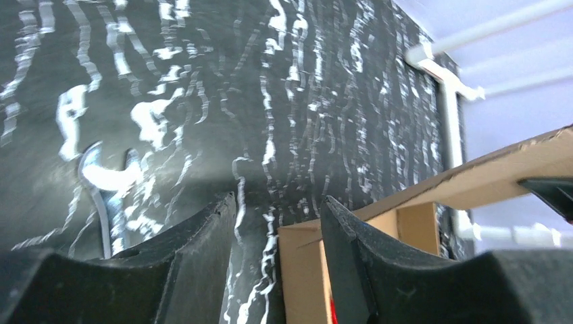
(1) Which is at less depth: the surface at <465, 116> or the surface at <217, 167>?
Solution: surface at <217, 167>
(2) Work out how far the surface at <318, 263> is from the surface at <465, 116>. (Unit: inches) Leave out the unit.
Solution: 31.8
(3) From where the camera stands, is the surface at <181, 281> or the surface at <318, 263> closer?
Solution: surface at <181, 281>
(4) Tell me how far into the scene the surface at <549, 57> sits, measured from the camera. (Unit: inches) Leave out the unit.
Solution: 28.7
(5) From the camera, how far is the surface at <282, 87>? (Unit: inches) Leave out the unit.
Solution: 13.4
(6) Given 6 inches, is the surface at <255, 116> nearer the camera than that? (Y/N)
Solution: N
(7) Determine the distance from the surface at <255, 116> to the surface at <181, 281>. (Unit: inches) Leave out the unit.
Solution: 9.9
